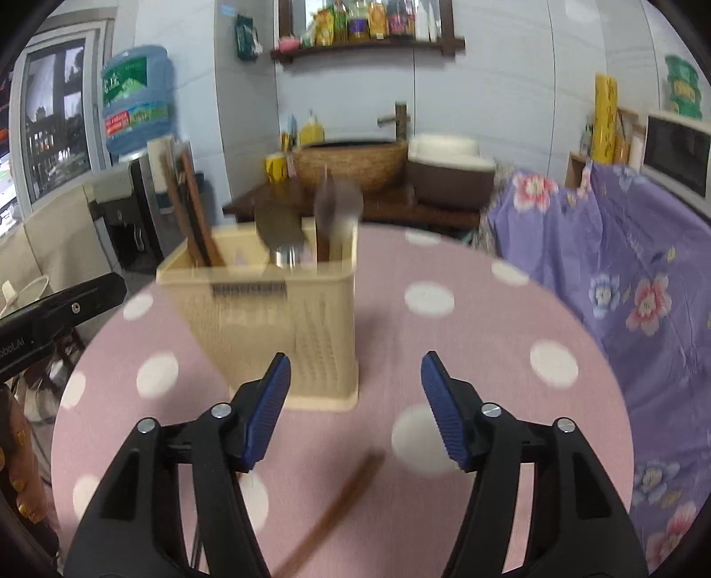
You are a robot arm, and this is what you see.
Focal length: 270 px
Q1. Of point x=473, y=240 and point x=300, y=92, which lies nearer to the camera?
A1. point x=473, y=240

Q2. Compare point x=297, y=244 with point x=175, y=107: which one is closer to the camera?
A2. point x=297, y=244

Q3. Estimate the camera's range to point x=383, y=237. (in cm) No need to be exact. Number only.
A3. 54

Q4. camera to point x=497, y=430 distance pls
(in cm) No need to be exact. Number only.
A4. 6

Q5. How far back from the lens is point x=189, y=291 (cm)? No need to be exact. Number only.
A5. 16

